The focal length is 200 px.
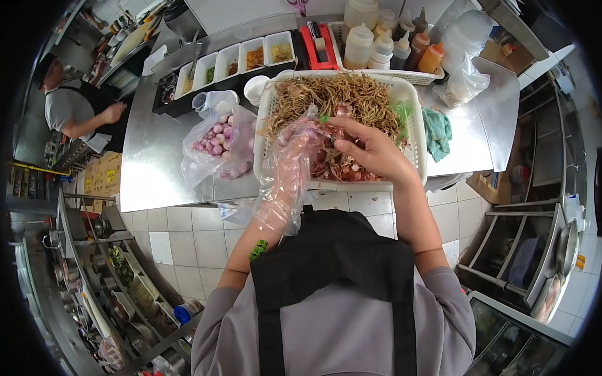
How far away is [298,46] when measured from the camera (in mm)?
423

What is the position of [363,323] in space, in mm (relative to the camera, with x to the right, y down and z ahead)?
(70, 153, 177)

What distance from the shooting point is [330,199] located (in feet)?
4.169

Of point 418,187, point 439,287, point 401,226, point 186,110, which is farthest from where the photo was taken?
point 186,110

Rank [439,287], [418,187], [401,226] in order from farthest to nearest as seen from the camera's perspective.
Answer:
[401,226]
[418,187]
[439,287]

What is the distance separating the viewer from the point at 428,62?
361 mm

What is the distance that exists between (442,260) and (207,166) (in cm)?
48.6

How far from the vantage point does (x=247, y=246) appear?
13.44 inches

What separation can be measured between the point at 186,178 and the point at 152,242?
1.680 metres

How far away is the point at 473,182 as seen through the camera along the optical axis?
1.037m

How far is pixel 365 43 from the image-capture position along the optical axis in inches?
13.77

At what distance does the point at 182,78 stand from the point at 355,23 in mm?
521

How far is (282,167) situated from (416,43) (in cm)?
47.3

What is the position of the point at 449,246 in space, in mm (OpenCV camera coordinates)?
(1050, 411, 1073)

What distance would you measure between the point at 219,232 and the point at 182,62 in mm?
1237

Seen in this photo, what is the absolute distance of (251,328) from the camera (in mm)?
181

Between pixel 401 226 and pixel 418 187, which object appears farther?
pixel 401 226

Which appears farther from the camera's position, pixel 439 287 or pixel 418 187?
pixel 418 187

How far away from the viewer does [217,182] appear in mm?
493

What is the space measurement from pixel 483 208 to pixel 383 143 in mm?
1459

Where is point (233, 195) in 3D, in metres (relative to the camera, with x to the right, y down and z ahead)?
(-0.174, 0.018, 0.489)

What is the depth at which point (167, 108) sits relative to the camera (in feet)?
1.578

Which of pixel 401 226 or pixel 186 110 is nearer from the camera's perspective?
pixel 401 226
